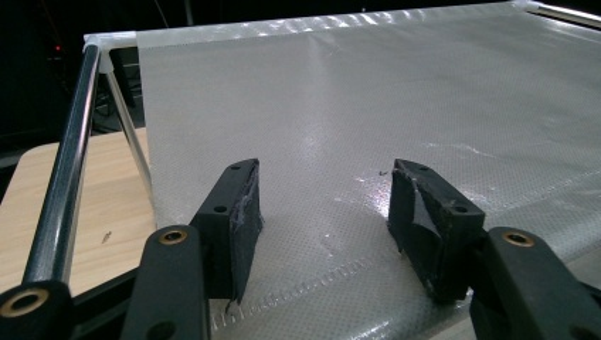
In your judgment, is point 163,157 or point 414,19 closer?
point 163,157

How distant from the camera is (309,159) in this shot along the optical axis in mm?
158

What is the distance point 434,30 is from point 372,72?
0.443 feet

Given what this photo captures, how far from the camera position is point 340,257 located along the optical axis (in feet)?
0.314

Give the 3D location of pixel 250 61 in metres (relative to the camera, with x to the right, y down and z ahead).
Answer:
(-0.038, -0.083, 0.235)

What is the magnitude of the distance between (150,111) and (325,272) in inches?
5.61

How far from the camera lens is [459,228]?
2.85 inches

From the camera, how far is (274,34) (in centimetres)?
27.6

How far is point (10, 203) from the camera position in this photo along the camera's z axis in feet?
1.169

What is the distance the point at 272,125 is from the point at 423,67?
144 mm

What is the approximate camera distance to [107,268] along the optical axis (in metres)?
0.293

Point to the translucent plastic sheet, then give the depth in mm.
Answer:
(397,99), 206 mm

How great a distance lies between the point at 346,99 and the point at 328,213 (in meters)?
0.108

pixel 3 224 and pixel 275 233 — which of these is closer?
pixel 275 233

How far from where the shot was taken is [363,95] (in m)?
0.208

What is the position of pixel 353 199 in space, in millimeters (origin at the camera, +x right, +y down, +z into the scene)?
(22, 12, 127)

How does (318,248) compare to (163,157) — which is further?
(163,157)

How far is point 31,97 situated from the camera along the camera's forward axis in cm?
131.2
